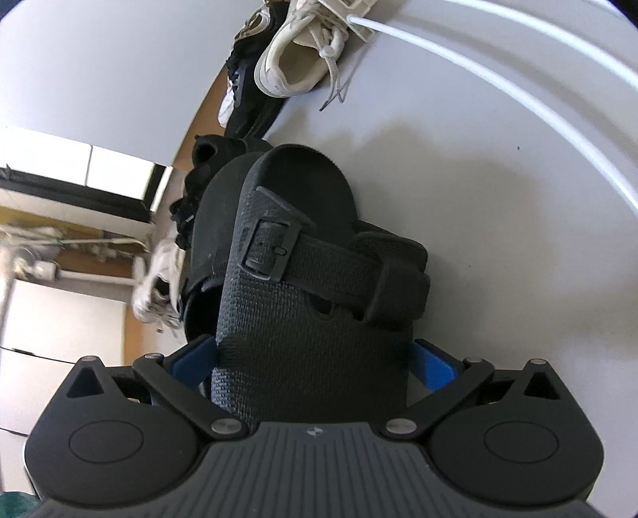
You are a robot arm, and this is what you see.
Tell me how far into the scene the held sandal near (314, 318) sits, measured from the camera. No need to be exact.
Answer:
That's 12 cm.
Hey, which is nearer the camera, the surface at (108, 106) or the surface at (494, 332)?
Answer:
It's the surface at (494, 332).
Which is at a greater distance from the camera, the surface at (73, 323) or the surface at (168, 101)?
Answer:
The more distant is the surface at (73, 323).
